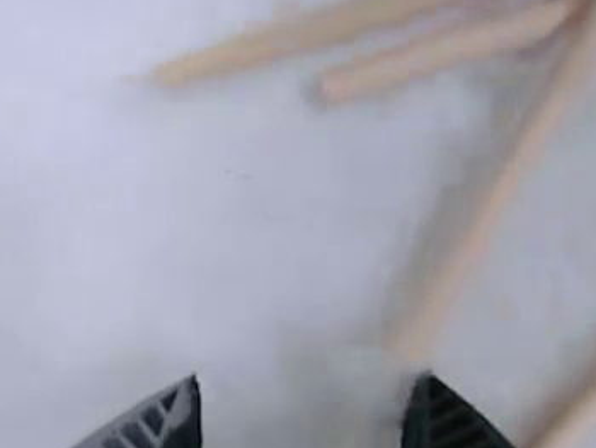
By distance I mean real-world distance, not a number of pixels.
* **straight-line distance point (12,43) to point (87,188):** 3 centimetres
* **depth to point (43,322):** 15 centimetres
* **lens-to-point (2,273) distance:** 15 centimetres
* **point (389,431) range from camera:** 14 centimetres
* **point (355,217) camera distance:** 14 centimetres
